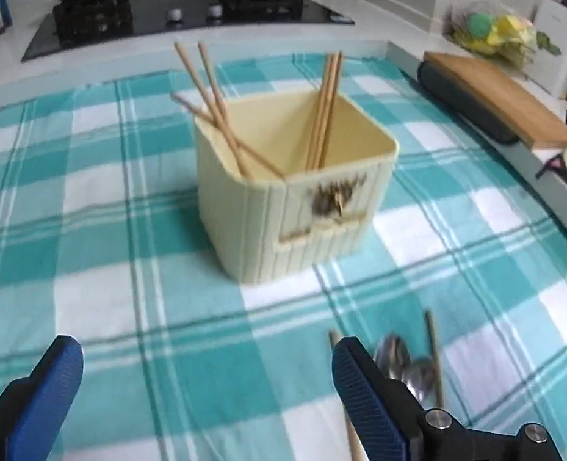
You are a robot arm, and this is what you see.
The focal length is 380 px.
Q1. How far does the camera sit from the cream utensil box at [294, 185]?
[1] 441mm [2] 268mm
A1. 2

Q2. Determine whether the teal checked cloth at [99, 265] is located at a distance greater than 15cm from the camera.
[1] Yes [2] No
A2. 1

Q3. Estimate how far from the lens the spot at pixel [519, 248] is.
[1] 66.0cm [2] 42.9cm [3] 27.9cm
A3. 2

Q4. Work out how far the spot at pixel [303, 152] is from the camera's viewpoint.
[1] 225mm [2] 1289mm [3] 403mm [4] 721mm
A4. 3

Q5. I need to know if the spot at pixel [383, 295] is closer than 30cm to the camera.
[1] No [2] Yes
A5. 1

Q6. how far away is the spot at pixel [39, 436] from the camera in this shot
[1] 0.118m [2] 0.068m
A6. 2

